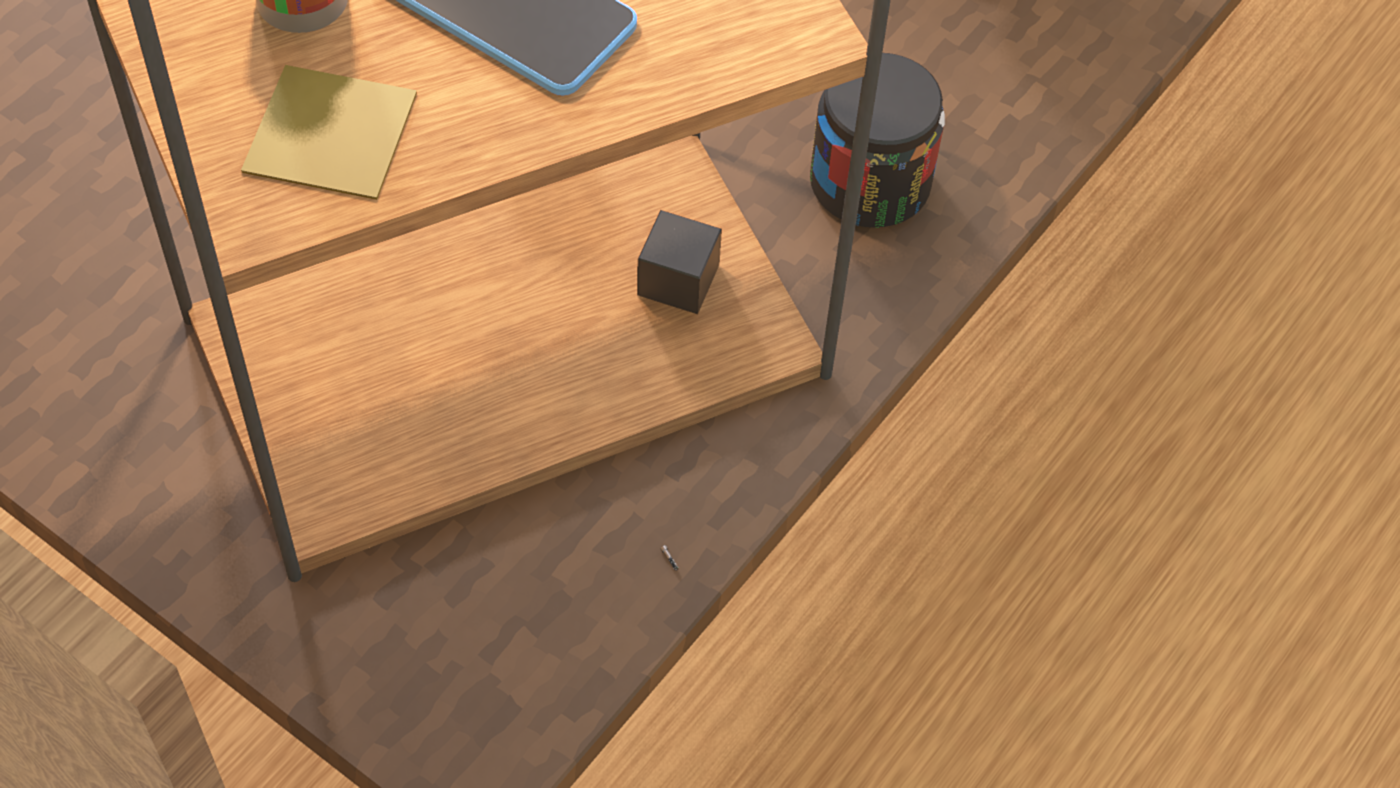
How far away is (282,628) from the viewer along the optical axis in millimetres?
1402

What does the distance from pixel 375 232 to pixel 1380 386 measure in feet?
5.27

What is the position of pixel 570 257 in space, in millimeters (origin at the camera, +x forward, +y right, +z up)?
(1541, -91, 96)

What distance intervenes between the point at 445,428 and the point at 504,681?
182mm

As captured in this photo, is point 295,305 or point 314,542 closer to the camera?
point 314,542

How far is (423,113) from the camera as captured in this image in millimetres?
1199

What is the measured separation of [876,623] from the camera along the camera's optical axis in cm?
229.1

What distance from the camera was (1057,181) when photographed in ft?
5.29

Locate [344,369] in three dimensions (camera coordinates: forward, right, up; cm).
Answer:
(148.6, -24.0, 1.7)

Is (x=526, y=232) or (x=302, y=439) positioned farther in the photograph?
(x=526, y=232)

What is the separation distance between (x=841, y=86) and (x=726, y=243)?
0.14 meters

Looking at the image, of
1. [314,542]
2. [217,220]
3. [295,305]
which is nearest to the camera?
[217,220]

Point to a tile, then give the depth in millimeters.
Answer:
[330,132], 1186 millimeters

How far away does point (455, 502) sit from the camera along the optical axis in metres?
1.44

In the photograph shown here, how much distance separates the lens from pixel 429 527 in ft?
4.74

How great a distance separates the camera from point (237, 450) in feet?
4.82

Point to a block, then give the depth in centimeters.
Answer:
[678, 261], 148.7 centimeters

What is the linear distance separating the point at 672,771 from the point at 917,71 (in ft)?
3.00

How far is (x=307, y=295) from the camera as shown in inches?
59.72
